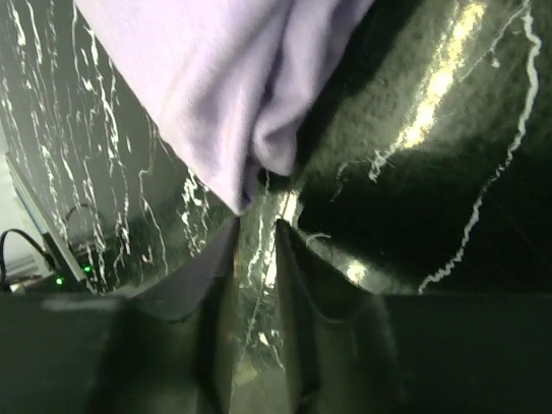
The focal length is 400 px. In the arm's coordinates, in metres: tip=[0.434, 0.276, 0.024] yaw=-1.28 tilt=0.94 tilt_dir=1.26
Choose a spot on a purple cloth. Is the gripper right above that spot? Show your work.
Purple cloth: pixel (224, 22)
Spot straight below the gripper: (280, 215)
Gap right in the image ≈ 0.009 m (measured in the arm's xy plane; from this camera angle, the point appears left of the landing spot)
Gap up in the image ≈ 0.072 m
Image right, in the arm's axes = (cos(yaw), sin(yaw)) = (cos(-1.28), sin(-1.28)) = (0.287, -0.958)
Image up, in the arm's axes = (-sin(yaw), cos(yaw)) = (0.958, 0.287)
Move = gap right × image right + gap up × image up = 0.009 × (0.287, -0.958) + 0.072 × (0.958, 0.287) = (0.072, 0.012) m
Goal = tip + move = (0.434, 0.276) + (0.072, 0.012) = (0.506, 0.288) m
Length of the move = √(0.072² + 0.012²) = 0.073 m
Lined up (within 0.02 m)? 0.073 ≥ 0.02, so no
